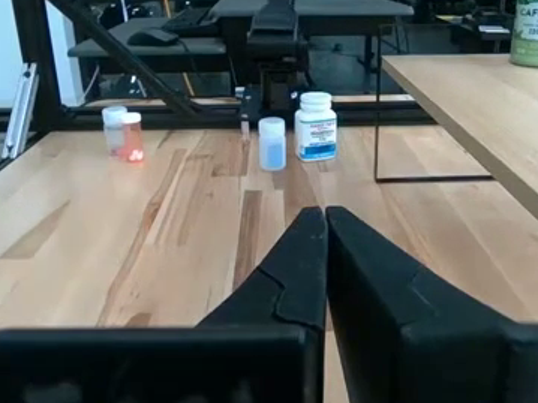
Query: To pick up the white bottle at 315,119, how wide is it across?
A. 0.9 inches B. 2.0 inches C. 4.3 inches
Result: B. 2.0 inches
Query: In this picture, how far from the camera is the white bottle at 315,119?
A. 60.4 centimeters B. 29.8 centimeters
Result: A. 60.4 centimeters
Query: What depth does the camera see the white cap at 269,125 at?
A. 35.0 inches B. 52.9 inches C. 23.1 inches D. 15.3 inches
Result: C. 23.1 inches
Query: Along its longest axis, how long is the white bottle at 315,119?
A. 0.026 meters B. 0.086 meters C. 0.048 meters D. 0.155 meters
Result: B. 0.086 meters
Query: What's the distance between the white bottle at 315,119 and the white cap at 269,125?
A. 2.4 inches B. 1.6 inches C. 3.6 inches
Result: A. 2.4 inches
